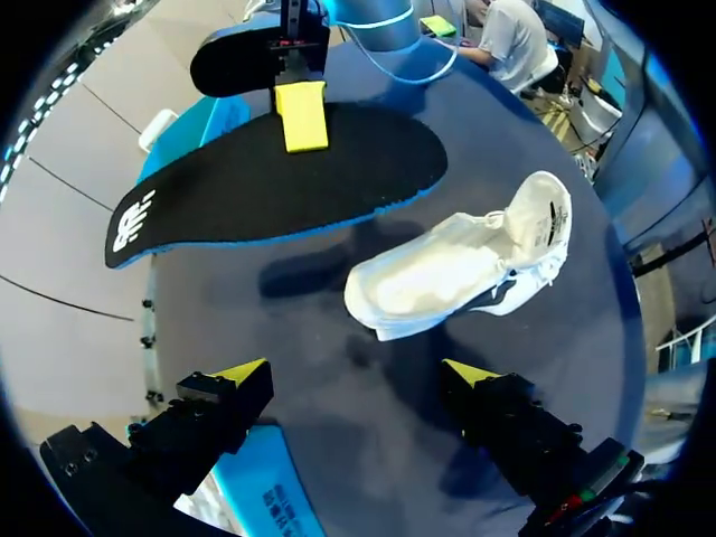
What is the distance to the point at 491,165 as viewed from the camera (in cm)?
30.8

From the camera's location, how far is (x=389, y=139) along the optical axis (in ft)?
0.374

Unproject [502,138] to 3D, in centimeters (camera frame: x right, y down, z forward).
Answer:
(26.6, -24.6, 31.5)

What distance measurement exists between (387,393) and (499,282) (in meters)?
0.184

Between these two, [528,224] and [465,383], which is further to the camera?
[528,224]

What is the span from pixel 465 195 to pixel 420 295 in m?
0.180

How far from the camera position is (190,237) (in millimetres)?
88

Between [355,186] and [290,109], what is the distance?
56 millimetres

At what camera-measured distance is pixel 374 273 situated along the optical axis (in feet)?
0.736

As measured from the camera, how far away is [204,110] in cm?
45.0

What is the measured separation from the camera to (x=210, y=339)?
35.1cm

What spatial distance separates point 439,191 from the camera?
31.8 cm

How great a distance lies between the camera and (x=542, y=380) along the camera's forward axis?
0.702 ft

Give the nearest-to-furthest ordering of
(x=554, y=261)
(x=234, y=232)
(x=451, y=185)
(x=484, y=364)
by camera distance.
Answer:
1. (x=234, y=232)
2. (x=554, y=261)
3. (x=484, y=364)
4. (x=451, y=185)

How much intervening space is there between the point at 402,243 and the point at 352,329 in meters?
0.131

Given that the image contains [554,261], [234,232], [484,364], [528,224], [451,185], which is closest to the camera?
[234,232]

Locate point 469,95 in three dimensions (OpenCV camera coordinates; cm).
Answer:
(24.5, -38.5, 35.9)

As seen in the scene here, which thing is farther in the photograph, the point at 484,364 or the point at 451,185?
the point at 451,185

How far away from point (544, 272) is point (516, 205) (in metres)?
0.094

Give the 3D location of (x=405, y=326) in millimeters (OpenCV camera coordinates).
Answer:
(45, 47, 206)

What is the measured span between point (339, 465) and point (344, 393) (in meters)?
0.117

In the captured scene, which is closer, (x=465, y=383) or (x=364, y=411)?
(x=465, y=383)

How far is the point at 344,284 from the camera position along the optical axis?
31.6 cm
